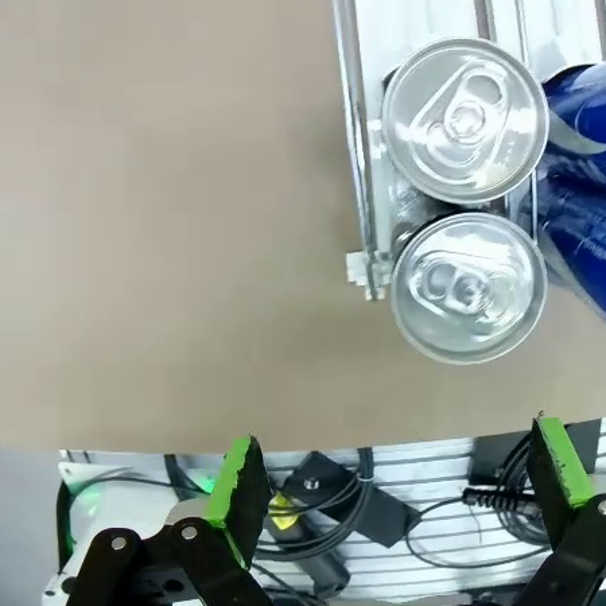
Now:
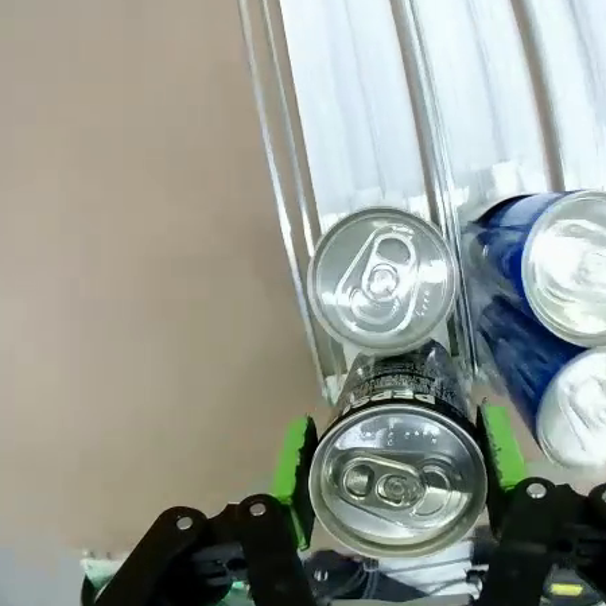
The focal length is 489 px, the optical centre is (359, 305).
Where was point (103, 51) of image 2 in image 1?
out of view
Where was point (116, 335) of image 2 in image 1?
[116, 207]
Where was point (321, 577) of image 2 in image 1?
[311, 485]
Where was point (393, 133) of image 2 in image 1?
[446, 3]
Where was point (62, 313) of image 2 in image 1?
[57, 183]
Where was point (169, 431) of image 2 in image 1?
[167, 316]
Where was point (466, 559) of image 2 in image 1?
[463, 480]
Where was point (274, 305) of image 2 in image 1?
[298, 174]
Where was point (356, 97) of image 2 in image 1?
out of view
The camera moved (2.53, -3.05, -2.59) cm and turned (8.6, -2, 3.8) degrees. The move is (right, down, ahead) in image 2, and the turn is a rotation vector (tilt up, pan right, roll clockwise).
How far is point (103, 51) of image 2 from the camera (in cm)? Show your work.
Same point in image 1: out of view, so can't triangulate
Depth: about 27.4 cm
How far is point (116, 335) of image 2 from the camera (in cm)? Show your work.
Same point in image 1: (116, 207)
Lens distortion: too large to triangulate
Depth: about 31.6 cm
